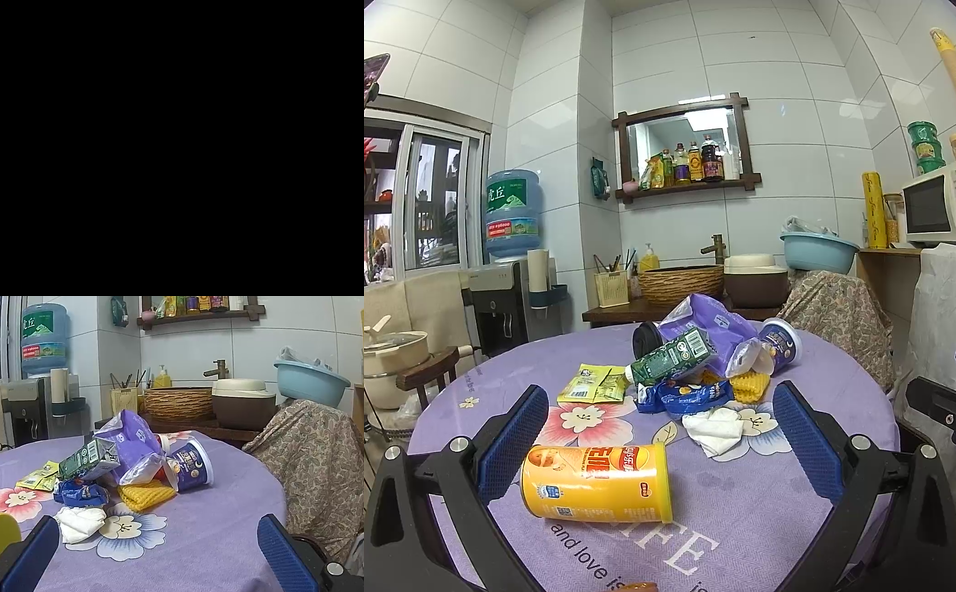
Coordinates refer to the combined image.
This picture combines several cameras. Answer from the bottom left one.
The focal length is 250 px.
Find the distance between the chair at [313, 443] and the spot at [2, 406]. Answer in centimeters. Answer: 150.3 cm or so.
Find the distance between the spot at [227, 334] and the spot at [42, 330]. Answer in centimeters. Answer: 97.9 cm or so.
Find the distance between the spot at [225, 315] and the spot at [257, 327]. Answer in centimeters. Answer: 18.6 cm or so.
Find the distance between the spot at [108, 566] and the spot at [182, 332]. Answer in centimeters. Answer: 136.6 cm or so.
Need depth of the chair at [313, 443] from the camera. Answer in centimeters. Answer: Maybe 79.1 cm.
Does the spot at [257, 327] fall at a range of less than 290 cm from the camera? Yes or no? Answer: Yes.
